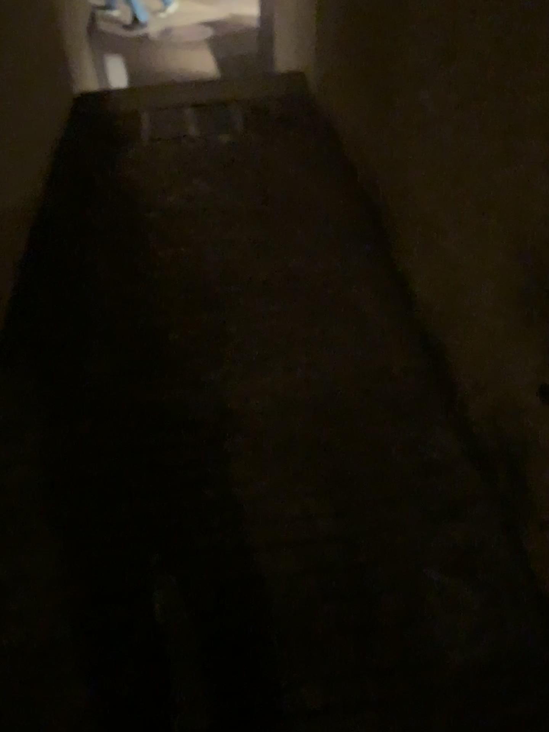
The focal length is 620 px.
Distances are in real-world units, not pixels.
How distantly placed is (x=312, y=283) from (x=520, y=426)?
0.98 meters

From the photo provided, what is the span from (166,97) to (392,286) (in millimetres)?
2062

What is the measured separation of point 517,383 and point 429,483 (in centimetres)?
35

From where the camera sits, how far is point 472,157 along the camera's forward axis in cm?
133

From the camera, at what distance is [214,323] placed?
6.41 ft

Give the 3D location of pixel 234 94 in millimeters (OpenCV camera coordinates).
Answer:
(-213, -1449, 3385)

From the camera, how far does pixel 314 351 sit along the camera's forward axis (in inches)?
72.6

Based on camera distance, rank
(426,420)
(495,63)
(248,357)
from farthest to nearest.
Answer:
(248,357) > (426,420) > (495,63)

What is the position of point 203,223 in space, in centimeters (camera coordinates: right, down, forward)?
(-27, -52, 239)

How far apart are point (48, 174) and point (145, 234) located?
27.6 inches

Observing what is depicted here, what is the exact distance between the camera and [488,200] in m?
1.27

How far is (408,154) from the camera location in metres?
1.77

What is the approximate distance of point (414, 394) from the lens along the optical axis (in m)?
1.70

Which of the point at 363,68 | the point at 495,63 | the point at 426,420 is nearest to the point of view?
the point at 495,63

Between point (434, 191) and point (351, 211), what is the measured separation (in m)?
0.83

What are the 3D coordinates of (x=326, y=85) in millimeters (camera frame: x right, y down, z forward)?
(238, -1231, 2785)

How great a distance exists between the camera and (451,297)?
5.11 ft

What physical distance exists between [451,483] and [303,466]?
14.1 inches

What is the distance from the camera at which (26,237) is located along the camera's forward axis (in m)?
2.29

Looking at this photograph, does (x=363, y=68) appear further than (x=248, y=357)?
Yes

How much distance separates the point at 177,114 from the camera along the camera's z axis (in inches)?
127
